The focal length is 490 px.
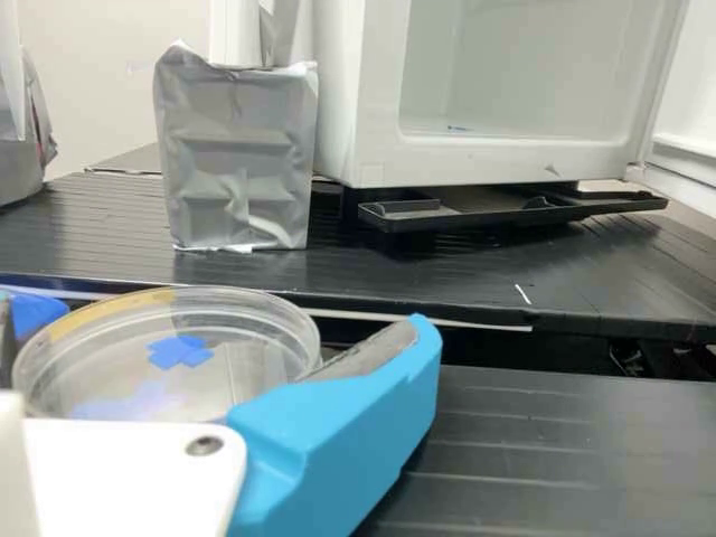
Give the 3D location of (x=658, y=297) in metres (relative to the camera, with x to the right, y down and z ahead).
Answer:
(0.175, 0.017, 0.292)

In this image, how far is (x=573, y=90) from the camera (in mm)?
512

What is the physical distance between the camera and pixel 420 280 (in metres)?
0.293

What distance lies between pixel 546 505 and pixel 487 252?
0.228m

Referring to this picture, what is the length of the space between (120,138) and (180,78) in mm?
808

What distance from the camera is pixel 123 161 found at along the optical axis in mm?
572

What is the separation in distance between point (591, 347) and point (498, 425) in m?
0.133

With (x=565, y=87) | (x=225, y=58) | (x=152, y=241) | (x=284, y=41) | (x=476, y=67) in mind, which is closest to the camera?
(x=225, y=58)

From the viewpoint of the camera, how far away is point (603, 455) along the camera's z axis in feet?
0.511

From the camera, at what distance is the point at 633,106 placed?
0.459 m

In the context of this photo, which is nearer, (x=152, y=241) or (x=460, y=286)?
(x=460, y=286)

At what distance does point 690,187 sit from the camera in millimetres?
374

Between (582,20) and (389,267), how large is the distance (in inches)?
14.72

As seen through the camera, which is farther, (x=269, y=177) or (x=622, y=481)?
(x=269, y=177)

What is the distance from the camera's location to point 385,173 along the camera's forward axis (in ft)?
1.103

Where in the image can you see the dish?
[229, 375]

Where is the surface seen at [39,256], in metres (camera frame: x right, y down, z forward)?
(-0.189, -0.007, 0.289)

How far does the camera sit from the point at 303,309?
26.8cm
